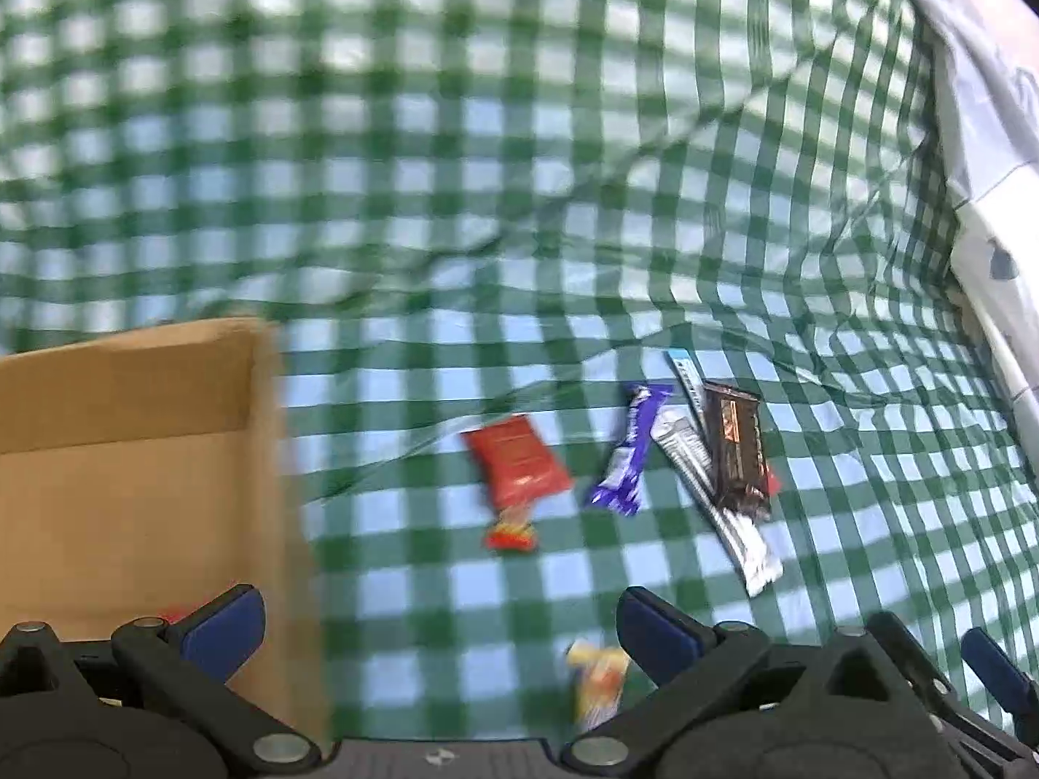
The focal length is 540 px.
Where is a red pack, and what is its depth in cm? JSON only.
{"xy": [522, 470], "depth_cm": 36.9}
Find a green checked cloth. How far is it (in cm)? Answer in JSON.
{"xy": [486, 191], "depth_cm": 41.9}
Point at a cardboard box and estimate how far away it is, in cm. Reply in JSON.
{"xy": [93, 487], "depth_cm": 33.1}
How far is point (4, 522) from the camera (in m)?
0.31
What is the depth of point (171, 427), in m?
0.35
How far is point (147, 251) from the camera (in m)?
0.43
